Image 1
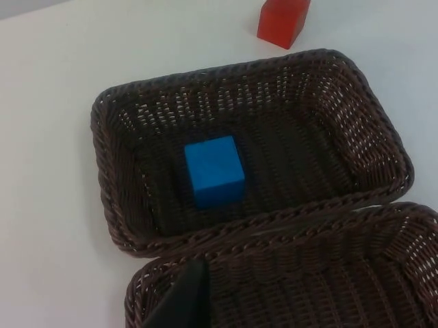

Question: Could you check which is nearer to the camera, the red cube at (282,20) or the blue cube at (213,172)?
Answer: blue cube

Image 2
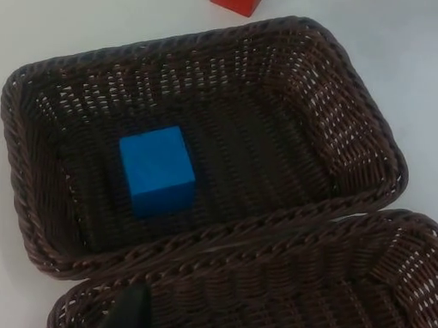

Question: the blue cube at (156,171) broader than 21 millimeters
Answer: yes

